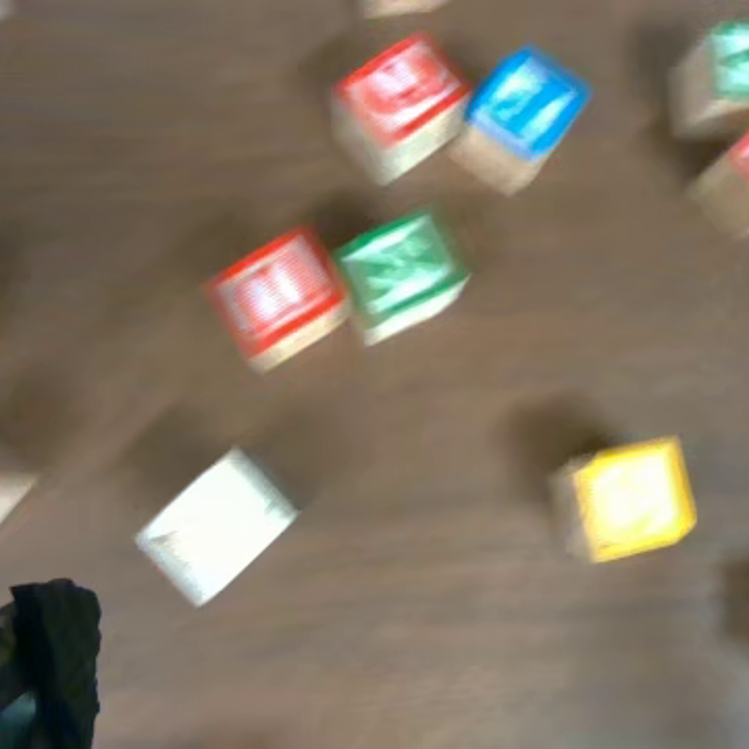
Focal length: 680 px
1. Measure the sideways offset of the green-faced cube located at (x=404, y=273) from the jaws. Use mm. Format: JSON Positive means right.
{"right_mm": -9}
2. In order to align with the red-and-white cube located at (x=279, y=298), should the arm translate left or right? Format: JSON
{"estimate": "left"}
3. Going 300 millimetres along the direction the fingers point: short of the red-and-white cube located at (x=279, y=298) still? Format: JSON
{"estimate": false}
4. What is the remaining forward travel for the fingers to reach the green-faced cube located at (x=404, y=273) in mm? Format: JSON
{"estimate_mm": 152}
